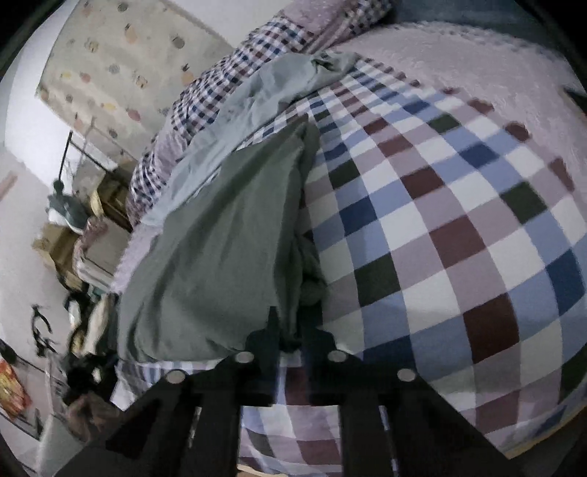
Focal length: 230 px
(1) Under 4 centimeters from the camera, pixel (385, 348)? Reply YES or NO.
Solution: NO.
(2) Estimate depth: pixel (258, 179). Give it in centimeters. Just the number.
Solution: 21.3
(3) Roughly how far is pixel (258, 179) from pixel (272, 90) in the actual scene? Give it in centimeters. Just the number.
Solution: 42.4
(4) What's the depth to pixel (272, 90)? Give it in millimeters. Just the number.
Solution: 461
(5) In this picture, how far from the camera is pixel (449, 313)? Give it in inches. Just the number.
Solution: 3.1
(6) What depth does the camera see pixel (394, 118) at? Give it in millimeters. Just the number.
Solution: 168
